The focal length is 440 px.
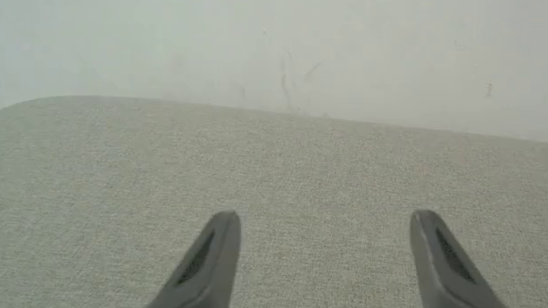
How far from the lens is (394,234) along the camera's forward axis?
271 millimetres

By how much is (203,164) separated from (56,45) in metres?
0.428

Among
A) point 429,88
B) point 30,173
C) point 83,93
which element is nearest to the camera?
point 30,173

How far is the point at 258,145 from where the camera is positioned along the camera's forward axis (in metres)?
0.383

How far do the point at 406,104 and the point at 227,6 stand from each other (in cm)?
26.5

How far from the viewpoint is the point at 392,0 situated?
515mm

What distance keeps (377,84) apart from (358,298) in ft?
1.305

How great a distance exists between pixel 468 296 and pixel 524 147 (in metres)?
0.361

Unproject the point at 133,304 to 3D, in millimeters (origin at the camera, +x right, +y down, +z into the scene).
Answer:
(-71, 77, 237)

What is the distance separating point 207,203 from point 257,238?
2.00 inches

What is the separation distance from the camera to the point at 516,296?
0.222 metres

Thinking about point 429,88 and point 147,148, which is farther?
point 429,88

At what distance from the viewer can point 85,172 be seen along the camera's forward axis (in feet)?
1.151

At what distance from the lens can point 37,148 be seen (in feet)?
1.278

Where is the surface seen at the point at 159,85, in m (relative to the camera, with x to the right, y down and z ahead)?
(-0.161, -0.098, 0.664)

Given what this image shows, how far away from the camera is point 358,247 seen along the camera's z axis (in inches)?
10.29

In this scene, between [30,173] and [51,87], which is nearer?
[30,173]

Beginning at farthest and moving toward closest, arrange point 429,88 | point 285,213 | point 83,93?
point 83,93, point 429,88, point 285,213

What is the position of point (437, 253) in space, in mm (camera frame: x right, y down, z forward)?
(32, 20, 84)

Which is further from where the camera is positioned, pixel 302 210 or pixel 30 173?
pixel 30 173

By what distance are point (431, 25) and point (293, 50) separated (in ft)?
0.587

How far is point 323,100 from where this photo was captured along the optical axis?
2.004 feet

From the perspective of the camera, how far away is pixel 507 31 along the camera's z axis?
0.495 metres
